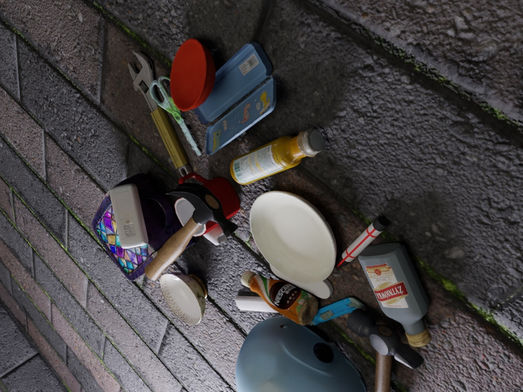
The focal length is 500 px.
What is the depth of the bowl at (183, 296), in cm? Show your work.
Edges: (186, 274), (186, 324)
Actual span ≈ 12.2 cm
Span in pixels = 324 - 274 = 50 px
Distance from the camera = focal length · actual span / span in pixels = 500 · 12.2 / 50 = 122.0 cm
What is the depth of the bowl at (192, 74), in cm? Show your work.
Edges: (192, 38), (192, 109)
Actual span ≈ 12.3 cm
Span in pixels = 109 - 38 = 71 px
Distance from the camera = focal length · actual span / span in pixels = 500 · 12.3 / 71 = 86.6 cm
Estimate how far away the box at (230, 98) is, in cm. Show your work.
Edges: (256, 43), (207, 154)
Actual span ≈ 20.8 cm
Span in pixels = √((256 - 207)² + (154 - 43)²) = 121 px
Distance from the camera = focal length · actual span / span in pixels = 500 · 20.8 / 121 = 86.0 cm
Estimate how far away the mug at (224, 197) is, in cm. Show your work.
Edges: (186, 174), (215, 227)
Actual span ≈ 11.7 cm
Span in pixels = √((215 - 186)² + (227 - 174)²) = 60 px
Distance from the camera = focal length · actual span / span in pixels = 500 · 11.7 / 60 = 97.5 cm
